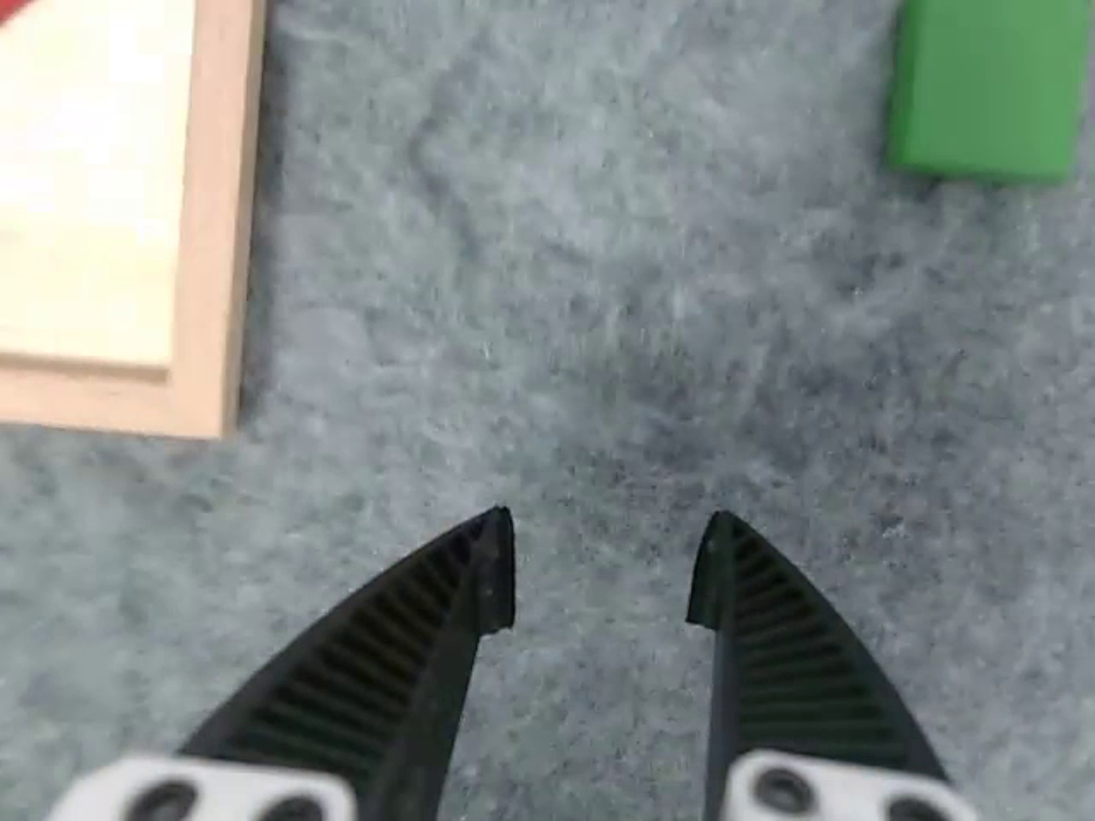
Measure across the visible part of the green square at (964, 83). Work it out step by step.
Physical size ≈ 3.6 cm
Opposite edges: (897, 78), (1080, 93)
Size in pixels = √((1080 - 897)² + (93 - 78)²) = 184 px
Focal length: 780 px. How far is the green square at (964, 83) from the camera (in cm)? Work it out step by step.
Depth = focal length × physical size / size in pixels = 780 × 3.6 / 184 = 15.3 cm
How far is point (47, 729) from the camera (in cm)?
16.1
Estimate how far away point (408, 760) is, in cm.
8.4
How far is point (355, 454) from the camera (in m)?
0.161
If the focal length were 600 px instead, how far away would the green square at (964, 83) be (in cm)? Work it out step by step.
Depth = focal length × physical size / size in pixels = 600 × 3.6 / 184 = 11.7 cm
